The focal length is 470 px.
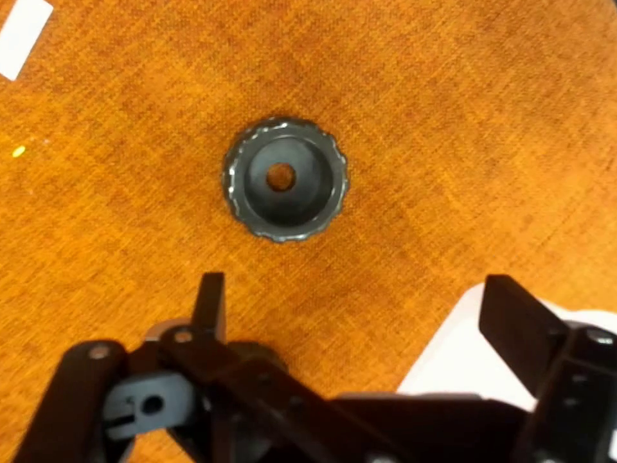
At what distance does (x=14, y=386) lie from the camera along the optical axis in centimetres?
24.1

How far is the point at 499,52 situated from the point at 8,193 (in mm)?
258

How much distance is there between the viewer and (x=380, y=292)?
0.886ft

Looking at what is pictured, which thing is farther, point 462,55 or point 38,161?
point 462,55

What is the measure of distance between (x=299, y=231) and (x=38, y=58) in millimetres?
146

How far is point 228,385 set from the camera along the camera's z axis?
0.292 ft

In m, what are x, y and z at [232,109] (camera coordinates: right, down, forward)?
(-0.037, -0.060, 0.230)

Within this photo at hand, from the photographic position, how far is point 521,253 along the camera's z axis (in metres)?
0.284

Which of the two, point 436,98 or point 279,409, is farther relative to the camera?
point 436,98

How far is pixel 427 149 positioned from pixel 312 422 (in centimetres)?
20.3

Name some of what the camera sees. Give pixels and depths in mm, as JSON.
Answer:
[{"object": "black disc", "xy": [236, 182], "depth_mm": 230}, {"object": "small white strip", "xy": [17, 38], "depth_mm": 201}]

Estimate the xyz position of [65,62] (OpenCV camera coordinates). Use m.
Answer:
(-0.112, -0.078, 0.209)

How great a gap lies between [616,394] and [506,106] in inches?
7.98

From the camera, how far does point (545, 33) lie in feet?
0.861

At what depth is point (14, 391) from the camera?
0.241m

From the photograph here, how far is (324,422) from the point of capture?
0.079 metres

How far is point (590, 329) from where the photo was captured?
127 millimetres
